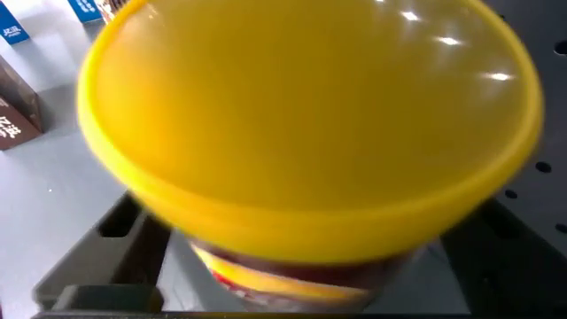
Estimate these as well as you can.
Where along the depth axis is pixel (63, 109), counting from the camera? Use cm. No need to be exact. 38
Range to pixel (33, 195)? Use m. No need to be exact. 0.31
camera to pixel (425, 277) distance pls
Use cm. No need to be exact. 24
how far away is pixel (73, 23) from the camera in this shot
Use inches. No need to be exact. 19
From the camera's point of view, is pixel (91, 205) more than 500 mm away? no
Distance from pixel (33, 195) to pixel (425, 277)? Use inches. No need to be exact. 15
